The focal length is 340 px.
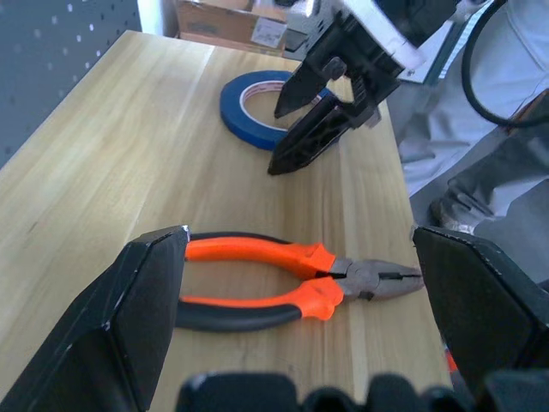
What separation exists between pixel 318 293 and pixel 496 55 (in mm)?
706

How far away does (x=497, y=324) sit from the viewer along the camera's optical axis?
2.64 inches

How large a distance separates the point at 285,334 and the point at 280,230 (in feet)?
0.228

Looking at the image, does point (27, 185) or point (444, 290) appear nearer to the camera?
point (444, 290)

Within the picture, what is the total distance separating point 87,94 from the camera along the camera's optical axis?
30.2 centimetres

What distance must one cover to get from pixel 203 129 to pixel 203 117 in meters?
0.017

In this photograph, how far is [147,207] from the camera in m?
0.230

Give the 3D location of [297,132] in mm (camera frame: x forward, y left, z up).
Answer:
(245, -17, 54)

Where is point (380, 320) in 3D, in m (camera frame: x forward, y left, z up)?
(0.200, -0.063, -0.067)

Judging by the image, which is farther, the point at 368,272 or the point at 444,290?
the point at 368,272

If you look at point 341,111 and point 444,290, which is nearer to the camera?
point 444,290

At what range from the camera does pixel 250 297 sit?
0.196 metres

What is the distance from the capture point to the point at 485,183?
928mm

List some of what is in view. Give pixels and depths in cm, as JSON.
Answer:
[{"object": "blue tape", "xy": [254, 100], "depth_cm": 32.8}, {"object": "pliers", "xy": [319, 297], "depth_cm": 18.2}]

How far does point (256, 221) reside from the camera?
0.764 ft

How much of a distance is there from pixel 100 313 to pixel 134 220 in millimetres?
172

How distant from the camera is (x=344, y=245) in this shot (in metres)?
0.230

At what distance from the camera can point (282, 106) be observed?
291 mm
